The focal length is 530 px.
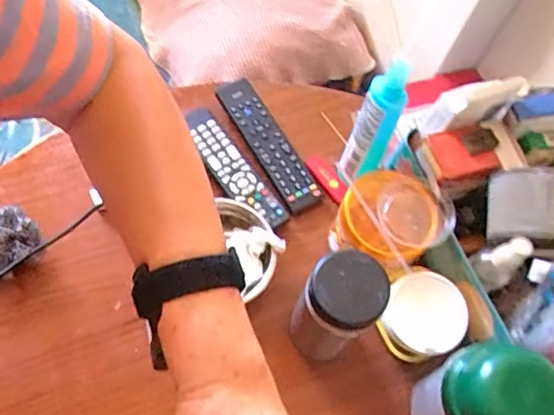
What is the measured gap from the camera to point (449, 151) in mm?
555

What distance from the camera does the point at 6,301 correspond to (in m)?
0.568

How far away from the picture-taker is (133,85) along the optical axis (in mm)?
332

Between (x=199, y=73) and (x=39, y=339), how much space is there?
0.519 meters

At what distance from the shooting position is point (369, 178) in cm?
58.7

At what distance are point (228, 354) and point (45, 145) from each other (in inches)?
17.78

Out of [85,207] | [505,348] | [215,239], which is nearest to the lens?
[215,239]

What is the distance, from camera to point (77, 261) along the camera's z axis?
0.596 m

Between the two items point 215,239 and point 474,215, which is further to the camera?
point 474,215

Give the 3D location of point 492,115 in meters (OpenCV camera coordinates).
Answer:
(0.219, -0.094, 0.561)

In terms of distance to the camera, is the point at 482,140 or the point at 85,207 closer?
the point at 482,140

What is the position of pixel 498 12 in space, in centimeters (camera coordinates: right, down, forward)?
(28.2, -25.0, 70.1)

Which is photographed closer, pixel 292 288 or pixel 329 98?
pixel 292 288

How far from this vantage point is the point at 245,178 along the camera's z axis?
631 mm

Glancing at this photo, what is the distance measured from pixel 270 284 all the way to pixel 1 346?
11.79 inches

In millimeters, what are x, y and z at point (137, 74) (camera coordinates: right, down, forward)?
(-89, -85, 334)

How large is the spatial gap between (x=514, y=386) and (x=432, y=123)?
0.852 ft

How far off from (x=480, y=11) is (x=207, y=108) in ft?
1.240

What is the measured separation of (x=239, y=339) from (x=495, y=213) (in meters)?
0.320

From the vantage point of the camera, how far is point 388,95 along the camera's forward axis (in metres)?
0.512

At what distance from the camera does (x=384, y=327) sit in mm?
552

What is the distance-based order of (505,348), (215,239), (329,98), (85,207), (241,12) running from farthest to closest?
(241,12), (329,98), (85,207), (505,348), (215,239)

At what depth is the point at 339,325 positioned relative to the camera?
0.437 metres
